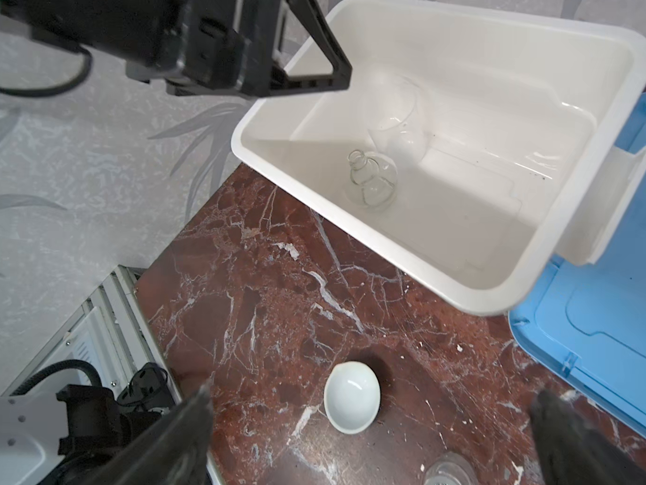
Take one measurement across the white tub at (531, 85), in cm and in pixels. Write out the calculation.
Real size ≈ 24.0 cm
Edges: (376, 252), (538, 16)
Size in pixels = √((538 − 376)² + (252 − 16)²) = 286 px
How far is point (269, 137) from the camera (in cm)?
37.8
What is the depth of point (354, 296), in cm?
41.5
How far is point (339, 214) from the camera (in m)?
0.261
